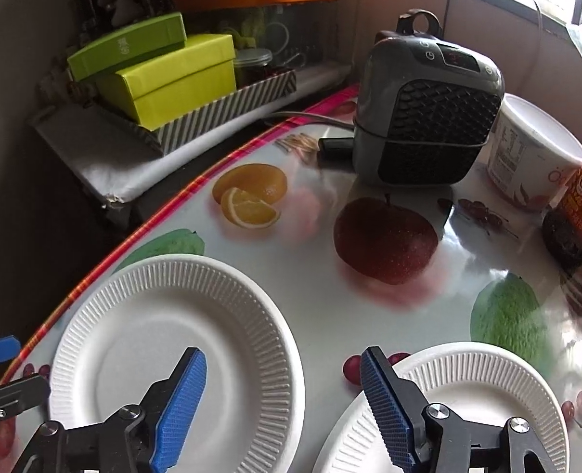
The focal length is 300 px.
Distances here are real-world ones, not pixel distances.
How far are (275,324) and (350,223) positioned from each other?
0.109 metres

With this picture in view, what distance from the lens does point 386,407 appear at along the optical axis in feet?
0.260

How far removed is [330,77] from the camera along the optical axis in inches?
18.45

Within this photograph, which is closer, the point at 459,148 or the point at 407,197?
the point at 459,148

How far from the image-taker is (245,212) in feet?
0.774

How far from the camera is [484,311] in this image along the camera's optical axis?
174 mm

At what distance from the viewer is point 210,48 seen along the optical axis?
307mm

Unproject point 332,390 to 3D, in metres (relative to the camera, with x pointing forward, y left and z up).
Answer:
(0.148, -0.024, -0.085)

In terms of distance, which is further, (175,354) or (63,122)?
(63,122)

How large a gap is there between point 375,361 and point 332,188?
6.98 inches

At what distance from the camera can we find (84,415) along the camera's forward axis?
0.131 m

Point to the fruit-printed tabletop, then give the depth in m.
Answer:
(329, 301), 0.184 m

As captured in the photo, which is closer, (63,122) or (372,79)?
(372,79)

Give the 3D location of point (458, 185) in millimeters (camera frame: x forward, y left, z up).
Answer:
(261, -167, 56)

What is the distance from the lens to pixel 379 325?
172mm

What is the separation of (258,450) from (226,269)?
105 millimetres

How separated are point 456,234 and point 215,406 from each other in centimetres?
21.9

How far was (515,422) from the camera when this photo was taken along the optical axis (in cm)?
5.7
